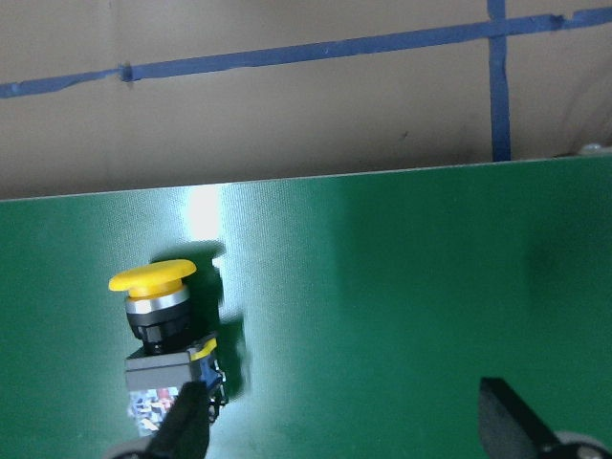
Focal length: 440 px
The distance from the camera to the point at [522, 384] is 20.0 centimeters.
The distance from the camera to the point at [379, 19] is 27.0 centimeters.
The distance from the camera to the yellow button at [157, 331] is 21.1 centimeters.
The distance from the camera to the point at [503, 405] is 12.6 centimeters.
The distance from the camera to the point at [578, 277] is 19.4 centimeters.
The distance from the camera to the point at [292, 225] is 21.5 centimeters.
